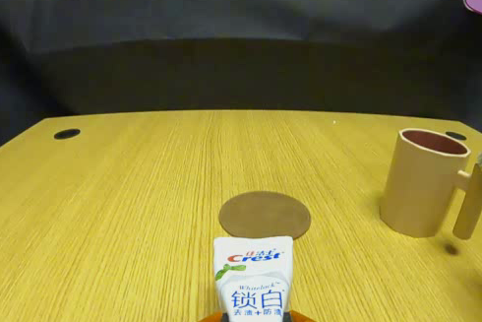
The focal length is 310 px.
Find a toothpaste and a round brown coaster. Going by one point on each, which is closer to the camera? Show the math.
Toothpaste: at (250, 259), depth ≈ 16.8 cm
Round brown coaster: at (259, 215), depth ≈ 31.9 cm
Depths: 16.8 < 31.9
Answer: toothpaste
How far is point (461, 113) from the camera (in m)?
0.696
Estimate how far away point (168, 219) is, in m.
0.308
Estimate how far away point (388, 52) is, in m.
0.610
